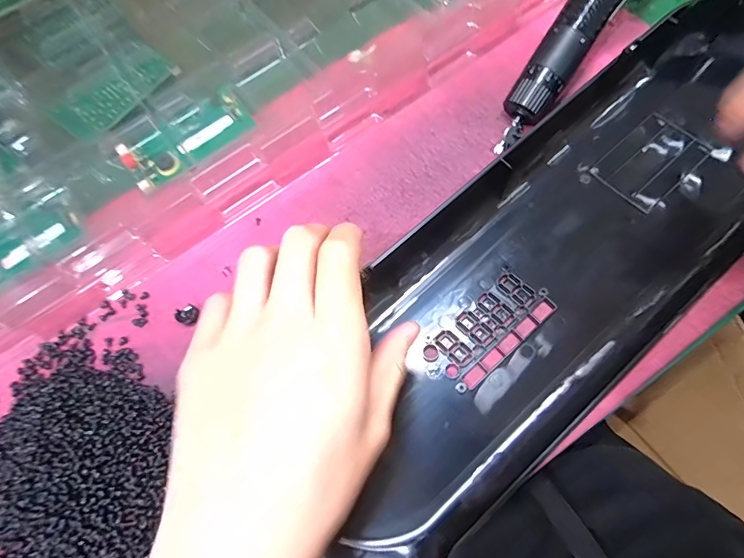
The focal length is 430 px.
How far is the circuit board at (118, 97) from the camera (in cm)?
37.3
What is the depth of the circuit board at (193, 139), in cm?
34.4
